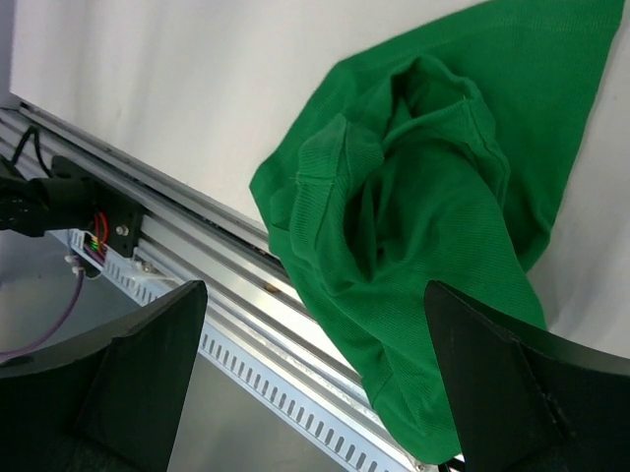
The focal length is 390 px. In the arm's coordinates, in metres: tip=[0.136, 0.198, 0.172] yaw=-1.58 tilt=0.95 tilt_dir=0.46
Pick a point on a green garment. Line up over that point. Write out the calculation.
Green garment: pixel (420, 169)
Spot straight below the gripper: (398, 265)
Offset right in the picture ~ 0.008 m
Offset up in the picture ~ 0.056 m
Picture right, in the arm's axes = (cos(yaw), sin(yaw)) = (cos(-1.58), sin(-1.58)) = (-0.009, -1.000)
Picture up, in the arm's axes = (-sin(yaw), cos(yaw)) = (1.000, -0.009)
Move = offset right * picture right + offset up * picture up = 0.008 * (-0.009, -1.000) + 0.056 * (1.000, -0.009) = (0.056, -0.009) m
Target = tip + move = (0.136, 0.198) + (0.056, -0.009) = (0.192, 0.189) m
Distance to move = sqrt(0.056**2 + (-0.009)**2) = 0.057 m
Lined up to begin with (within 0.02 m)? 0.057 >= 0.02, so no
